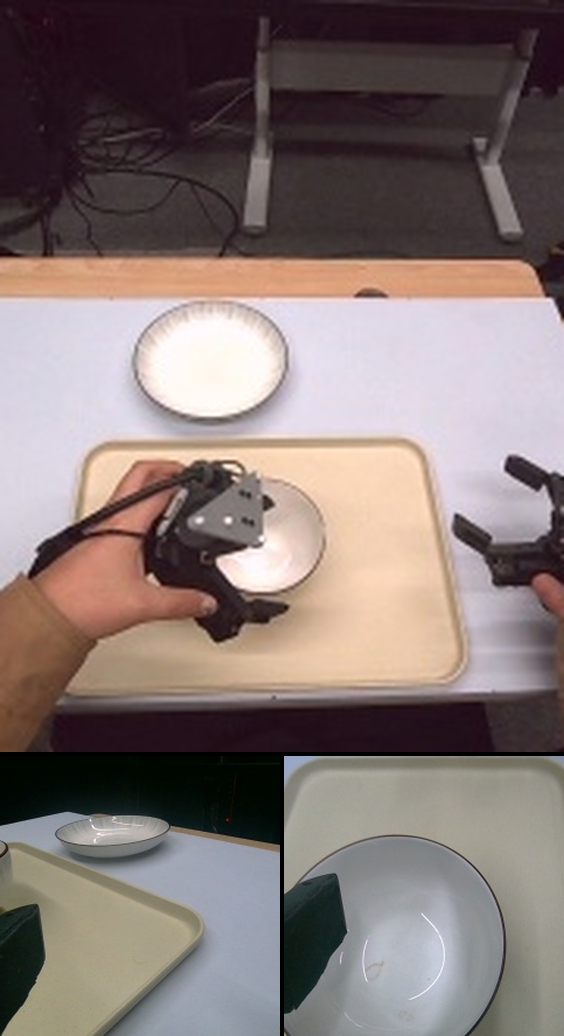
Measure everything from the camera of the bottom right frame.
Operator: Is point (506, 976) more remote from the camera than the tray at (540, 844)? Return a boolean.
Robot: False
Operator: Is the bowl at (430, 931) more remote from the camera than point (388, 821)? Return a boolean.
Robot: False
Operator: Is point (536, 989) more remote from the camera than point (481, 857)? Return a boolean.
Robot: False
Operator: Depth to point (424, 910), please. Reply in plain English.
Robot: The estimated depth of point (424, 910) from the camera is 183mm.
